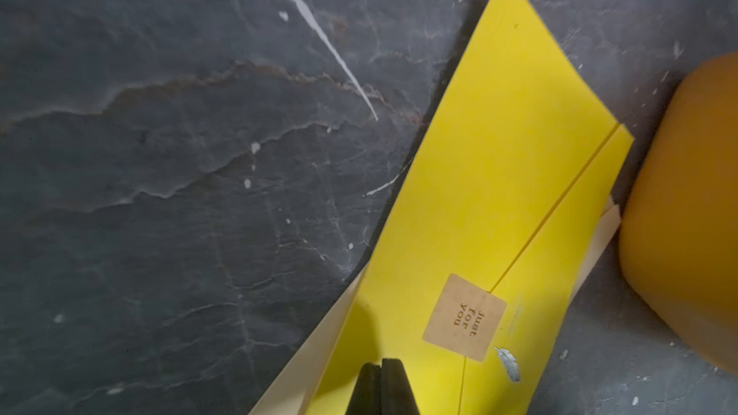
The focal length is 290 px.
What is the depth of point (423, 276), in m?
0.11
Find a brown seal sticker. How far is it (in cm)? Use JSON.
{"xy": [467, 315], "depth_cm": 12.4}
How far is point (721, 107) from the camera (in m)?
0.14
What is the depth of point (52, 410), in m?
0.07
